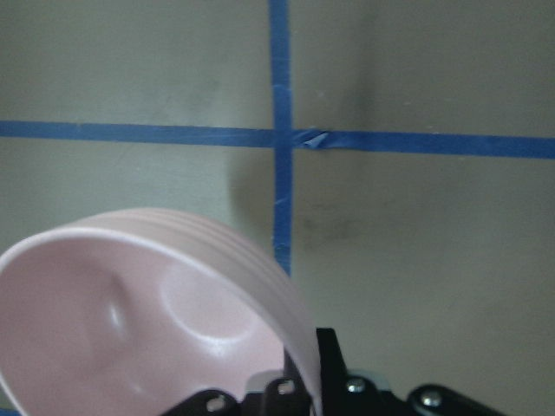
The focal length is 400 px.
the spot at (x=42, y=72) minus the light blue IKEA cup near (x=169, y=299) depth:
no light blue IKEA cup in this image
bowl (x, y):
(x=130, y=321)
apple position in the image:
no apple in this image
